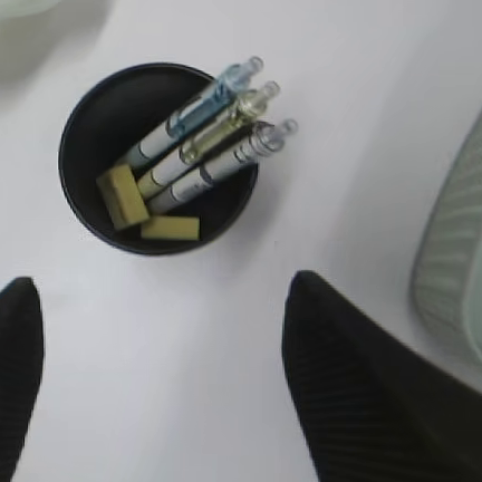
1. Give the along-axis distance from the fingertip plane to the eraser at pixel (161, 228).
15.9cm more.
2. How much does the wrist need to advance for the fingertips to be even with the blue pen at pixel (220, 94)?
11.5cm ahead.
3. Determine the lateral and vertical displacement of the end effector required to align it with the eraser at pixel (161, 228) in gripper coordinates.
To center the eraser at pixel (161, 228) on the tool axis, the gripper moves 0.1cm to the right and 5.9cm down.
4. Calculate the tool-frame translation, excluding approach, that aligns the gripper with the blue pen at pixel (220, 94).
It's 2.5cm to the right and 2.3cm up in the gripper's frame.
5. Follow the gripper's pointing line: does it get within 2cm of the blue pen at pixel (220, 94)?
No.
